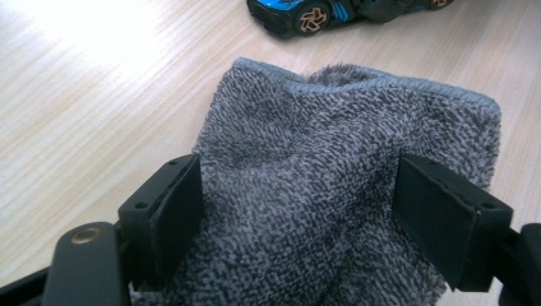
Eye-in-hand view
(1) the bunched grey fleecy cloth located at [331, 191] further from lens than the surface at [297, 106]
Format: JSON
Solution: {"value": false}
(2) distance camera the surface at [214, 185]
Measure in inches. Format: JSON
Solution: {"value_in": 4.0}
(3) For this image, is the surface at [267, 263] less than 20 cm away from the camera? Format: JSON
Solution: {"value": true}
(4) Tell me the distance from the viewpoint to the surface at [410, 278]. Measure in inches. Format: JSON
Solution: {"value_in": 3.3}
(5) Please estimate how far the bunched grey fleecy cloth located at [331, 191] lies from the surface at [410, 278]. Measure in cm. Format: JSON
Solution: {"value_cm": 3.5}
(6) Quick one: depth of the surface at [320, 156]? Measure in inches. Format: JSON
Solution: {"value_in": 3.6}
